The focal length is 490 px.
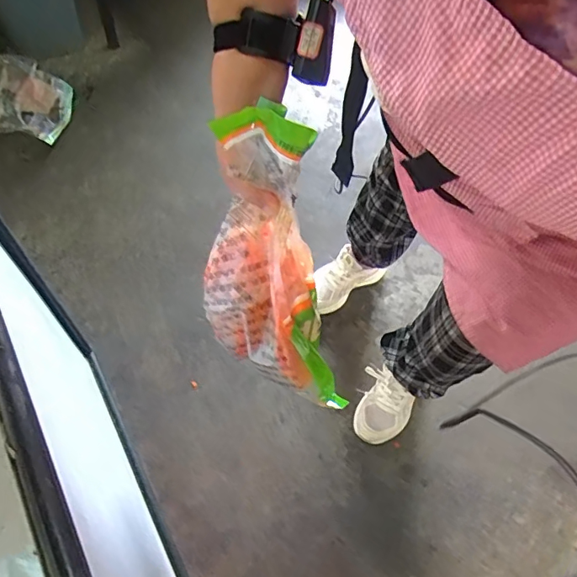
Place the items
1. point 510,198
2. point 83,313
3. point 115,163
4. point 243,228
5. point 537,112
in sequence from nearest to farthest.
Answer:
1. point 537,112
2. point 510,198
3. point 243,228
4. point 83,313
5. point 115,163

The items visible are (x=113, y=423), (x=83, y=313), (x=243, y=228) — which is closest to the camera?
(x=243, y=228)

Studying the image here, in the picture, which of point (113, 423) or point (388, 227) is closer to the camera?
point (113, 423)

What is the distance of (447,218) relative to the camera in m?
0.67

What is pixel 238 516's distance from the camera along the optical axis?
3.089ft

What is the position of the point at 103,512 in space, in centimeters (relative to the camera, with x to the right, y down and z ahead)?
(-27.3, 33.2, 72.5)

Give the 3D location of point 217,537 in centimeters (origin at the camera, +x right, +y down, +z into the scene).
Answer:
(-13.3, 46.8, 91.6)

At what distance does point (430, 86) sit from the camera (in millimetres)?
279

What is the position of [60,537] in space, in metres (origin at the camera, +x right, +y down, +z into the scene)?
(-0.132, 0.144, 0.284)

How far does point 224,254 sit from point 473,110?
32.9 cm

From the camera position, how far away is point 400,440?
1.02 meters

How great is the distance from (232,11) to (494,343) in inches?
18.58

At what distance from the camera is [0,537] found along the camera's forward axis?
26.8 cm

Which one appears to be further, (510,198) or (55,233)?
(55,233)

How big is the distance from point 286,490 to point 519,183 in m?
0.83

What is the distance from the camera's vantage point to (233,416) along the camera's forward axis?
1037 millimetres

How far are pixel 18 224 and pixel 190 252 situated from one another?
1.435ft

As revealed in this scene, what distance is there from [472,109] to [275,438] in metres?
0.87

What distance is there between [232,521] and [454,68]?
2.956 feet

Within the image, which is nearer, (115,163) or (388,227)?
(388,227)

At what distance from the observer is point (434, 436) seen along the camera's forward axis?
1023 millimetres

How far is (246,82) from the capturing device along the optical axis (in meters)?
0.45

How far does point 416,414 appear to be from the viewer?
104.0 cm
